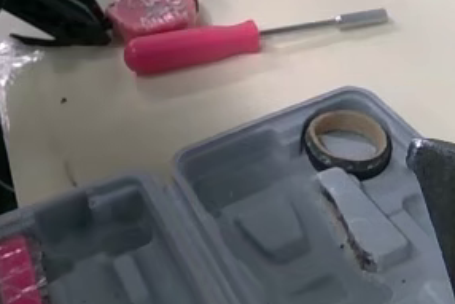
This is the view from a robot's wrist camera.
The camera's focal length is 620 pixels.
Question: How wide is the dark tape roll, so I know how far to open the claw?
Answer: 4.3 cm

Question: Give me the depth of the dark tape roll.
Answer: 32.5 cm

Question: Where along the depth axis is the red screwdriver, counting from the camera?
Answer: 39.3 cm

